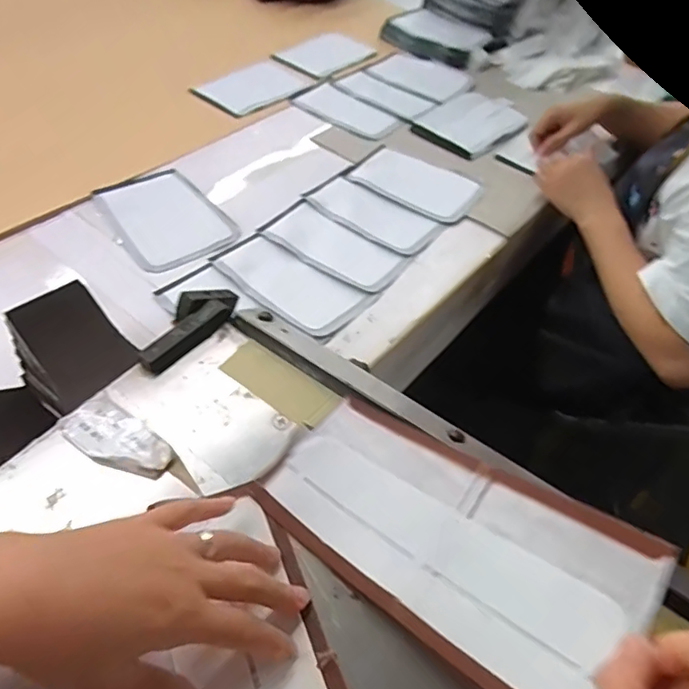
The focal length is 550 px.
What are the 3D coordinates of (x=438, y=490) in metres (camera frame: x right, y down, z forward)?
(0.059, 0.092, 0.347)

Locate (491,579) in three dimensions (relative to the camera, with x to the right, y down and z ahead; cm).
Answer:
(8.1, 13.0, 30.6)

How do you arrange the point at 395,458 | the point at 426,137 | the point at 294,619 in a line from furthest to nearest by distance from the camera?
the point at 426,137
the point at 395,458
the point at 294,619

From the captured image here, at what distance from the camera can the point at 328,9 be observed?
1.177 metres

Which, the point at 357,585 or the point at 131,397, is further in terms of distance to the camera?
the point at 131,397

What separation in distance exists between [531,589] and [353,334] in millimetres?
362

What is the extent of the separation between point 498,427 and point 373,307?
1.319 feet

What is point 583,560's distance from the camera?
0.927 feet

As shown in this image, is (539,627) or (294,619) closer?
(539,627)

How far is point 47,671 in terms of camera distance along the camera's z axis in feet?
0.758

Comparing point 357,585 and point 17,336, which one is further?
point 17,336

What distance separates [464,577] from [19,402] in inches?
17.62

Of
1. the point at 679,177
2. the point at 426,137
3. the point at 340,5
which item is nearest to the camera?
the point at 679,177

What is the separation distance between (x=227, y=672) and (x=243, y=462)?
12.8 centimetres

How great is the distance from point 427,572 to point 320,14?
3.963 feet

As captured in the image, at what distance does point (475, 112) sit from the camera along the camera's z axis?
0.935 meters

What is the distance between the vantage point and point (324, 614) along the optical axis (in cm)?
31.6

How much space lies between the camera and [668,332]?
0.621 metres

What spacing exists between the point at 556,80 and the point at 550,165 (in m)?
0.376

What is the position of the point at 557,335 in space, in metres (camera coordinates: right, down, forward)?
(0.331, -0.014, 0.855)

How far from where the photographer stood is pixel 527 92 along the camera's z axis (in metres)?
1.026

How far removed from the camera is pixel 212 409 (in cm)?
40.2

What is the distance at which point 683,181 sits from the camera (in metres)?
0.599
